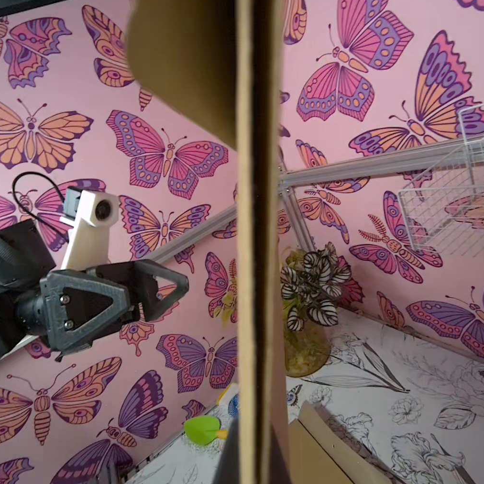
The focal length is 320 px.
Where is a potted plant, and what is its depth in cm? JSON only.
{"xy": [316, 271], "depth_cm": 68.9}
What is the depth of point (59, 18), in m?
0.681
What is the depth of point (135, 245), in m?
0.790
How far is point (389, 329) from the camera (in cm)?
80.2
